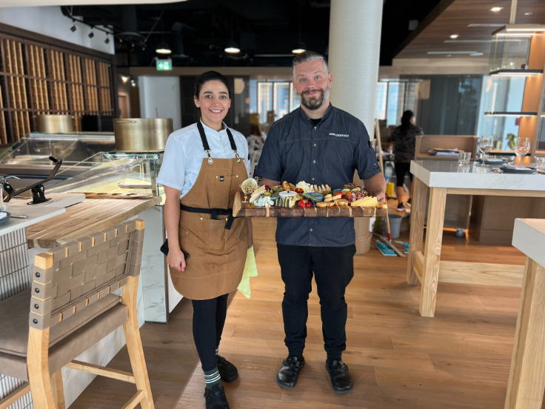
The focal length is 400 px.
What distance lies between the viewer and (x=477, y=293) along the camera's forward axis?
3368mm

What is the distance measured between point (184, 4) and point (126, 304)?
8.21 meters

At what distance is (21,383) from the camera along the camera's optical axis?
1.68 meters

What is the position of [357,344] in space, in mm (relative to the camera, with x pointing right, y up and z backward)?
(545, -897, -2566)

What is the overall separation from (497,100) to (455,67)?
19.8 ft

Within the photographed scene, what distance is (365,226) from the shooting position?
4331mm

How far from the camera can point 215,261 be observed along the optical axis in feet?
6.31

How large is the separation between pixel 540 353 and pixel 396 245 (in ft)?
10.4

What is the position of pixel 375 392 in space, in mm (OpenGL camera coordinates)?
(543, -993, -2113)

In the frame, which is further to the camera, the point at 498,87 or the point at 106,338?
the point at 498,87

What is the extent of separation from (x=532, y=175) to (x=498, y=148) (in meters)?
2.56

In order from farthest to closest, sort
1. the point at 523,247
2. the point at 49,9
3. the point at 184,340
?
the point at 49,9 → the point at 184,340 → the point at 523,247

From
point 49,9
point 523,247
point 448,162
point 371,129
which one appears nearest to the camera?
point 523,247

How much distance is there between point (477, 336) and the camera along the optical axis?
2677 millimetres

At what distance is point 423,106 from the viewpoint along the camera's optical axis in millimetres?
10317

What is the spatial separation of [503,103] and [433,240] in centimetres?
260

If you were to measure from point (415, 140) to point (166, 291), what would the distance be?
16.1ft

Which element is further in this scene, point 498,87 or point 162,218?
point 498,87

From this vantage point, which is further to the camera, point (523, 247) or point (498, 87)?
point (498, 87)

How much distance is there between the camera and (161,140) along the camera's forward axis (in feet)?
9.65

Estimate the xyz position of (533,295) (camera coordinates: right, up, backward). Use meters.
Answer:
(0.95, -0.33, -1.46)

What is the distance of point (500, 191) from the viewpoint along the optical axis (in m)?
2.75

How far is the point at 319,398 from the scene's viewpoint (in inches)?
81.3
